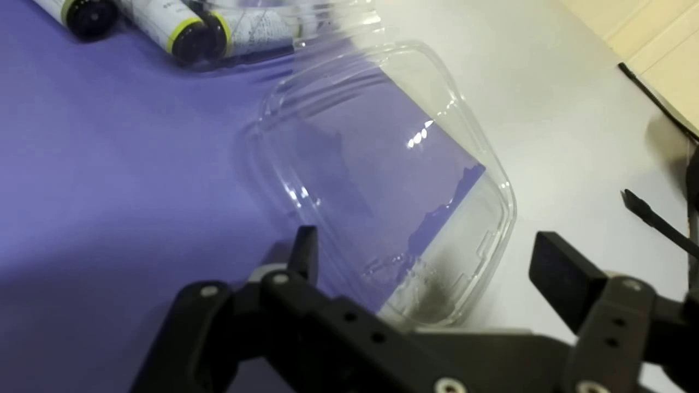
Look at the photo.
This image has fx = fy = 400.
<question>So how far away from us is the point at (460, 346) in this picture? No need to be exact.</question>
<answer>Somewhere near 9 cm.</answer>
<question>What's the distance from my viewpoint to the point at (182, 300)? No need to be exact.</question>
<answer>I'd say 10 cm.</answer>
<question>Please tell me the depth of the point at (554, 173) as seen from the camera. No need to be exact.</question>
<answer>Estimated at 35 cm.</answer>
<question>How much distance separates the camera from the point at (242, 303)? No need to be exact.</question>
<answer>11 cm.</answer>
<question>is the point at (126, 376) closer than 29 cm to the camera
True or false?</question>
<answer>true</answer>
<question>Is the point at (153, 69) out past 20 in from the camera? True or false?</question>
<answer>false</answer>
